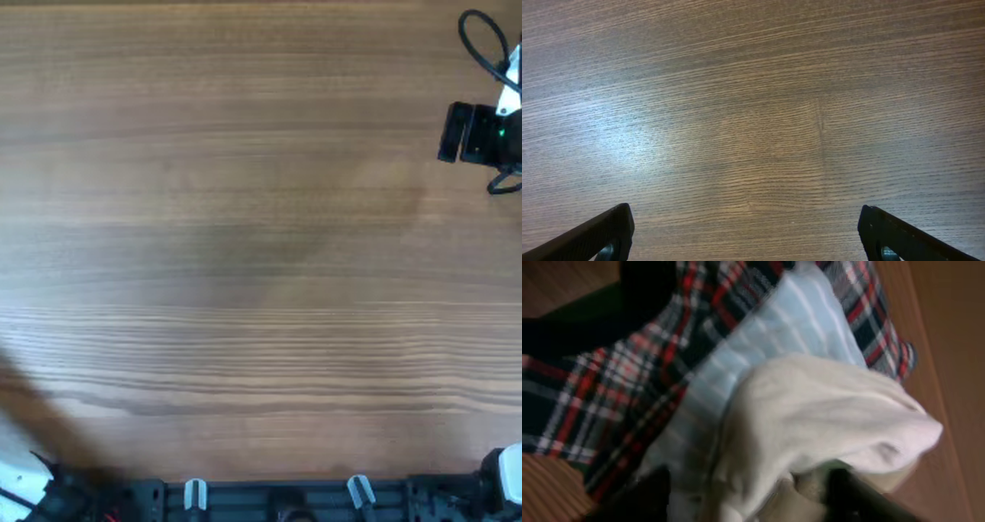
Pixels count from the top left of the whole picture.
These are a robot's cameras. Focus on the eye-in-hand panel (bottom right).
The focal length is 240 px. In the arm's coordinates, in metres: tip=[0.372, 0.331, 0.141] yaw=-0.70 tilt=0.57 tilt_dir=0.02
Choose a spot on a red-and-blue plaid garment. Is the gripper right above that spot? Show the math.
Red-and-blue plaid garment: pixel (617, 384)
Spot straight below the gripper: (752, 475)
Gap right in the picture ≈ -0.053 m
Gap up in the picture ≈ 0.033 m
Picture right, in the arm's axes = (cos(yaw), sin(yaw)) = (cos(-0.70), sin(-0.70)) = (0.765, -0.644)
Picture up, in the arm's axes = (-sin(yaw), cos(yaw)) = (0.644, 0.765)
Move = gap right × picture right + gap up × picture up = -0.053 × (0.765, -0.644) + 0.033 × (0.644, 0.765) = (-0.019, 0.059) m
Goal = tip + move = (0.372, 0.331) + (-0.019, 0.059) = (0.353, 0.390) m
Length of the move = √((-0.019)² + 0.059²) = 0.062 m
Lined up (within 0.02 m)? 0.062 ≥ 0.02, so no
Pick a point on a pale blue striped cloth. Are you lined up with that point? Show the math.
Pale blue striped cloth: pixel (760, 341)
Spot straight below the gripper: (752, 475)
Gap right in the picture ≈ 0.023 m
Gap up in the picture ≈ 0.058 m
Picture right, in the arm's axes = (cos(yaw), sin(yaw)) = (cos(-0.70), sin(-0.70)) = (0.765, -0.644)
Picture up, in the arm's axes = (-sin(yaw), cos(yaw)) = (0.644, 0.765)
Move = gap right × picture right + gap up × picture up = 0.023 × (0.765, -0.644) + 0.058 × (0.644, 0.765) = (0.055, 0.030) m
Goal = tip + move = (0.372, 0.331) + (0.055, 0.030) = (0.427, 0.361) m
Length of the move = √(0.055² + 0.030²) = 0.063 m
Lined up (within 0.02 m)? 0.063 ≥ 0.02, so no
